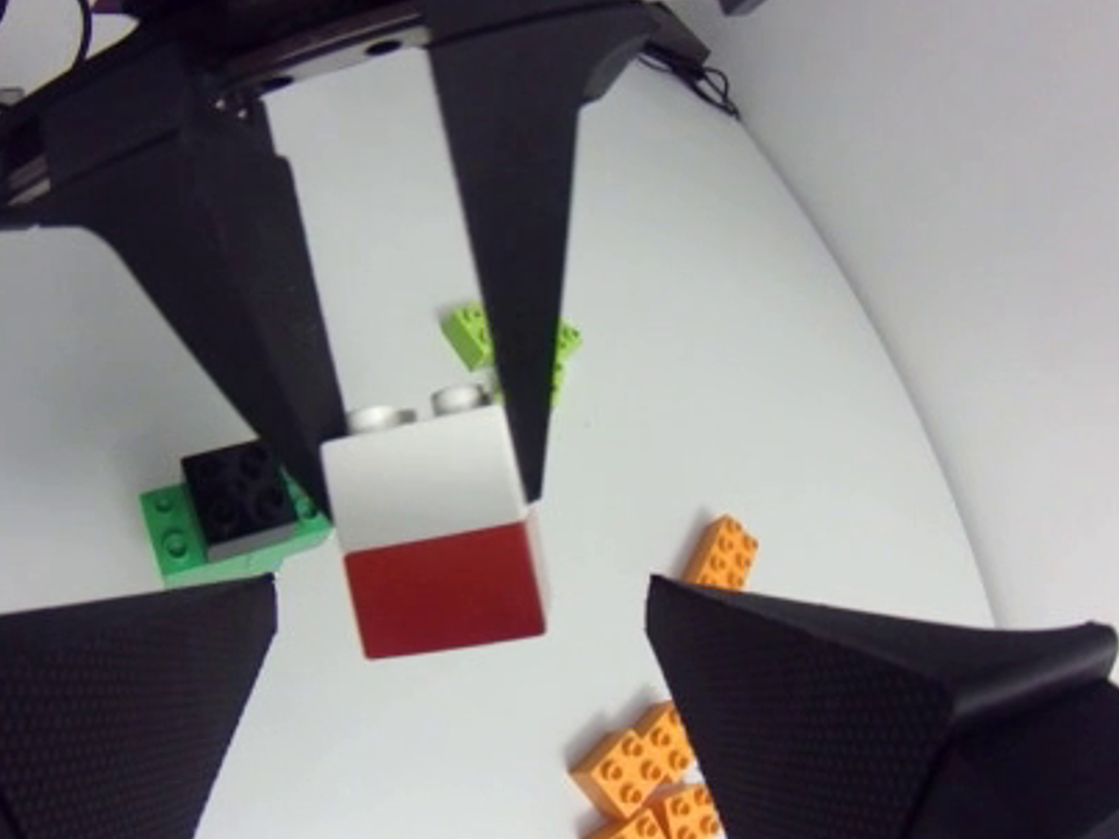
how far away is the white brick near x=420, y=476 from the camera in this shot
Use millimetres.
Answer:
102 millimetres
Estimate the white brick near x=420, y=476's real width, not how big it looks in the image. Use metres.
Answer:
0.018 metres
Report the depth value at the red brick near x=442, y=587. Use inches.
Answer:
4.0 inches
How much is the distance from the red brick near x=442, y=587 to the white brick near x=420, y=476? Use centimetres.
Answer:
1.8 centimetres
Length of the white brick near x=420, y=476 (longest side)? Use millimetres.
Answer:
31 millimetres
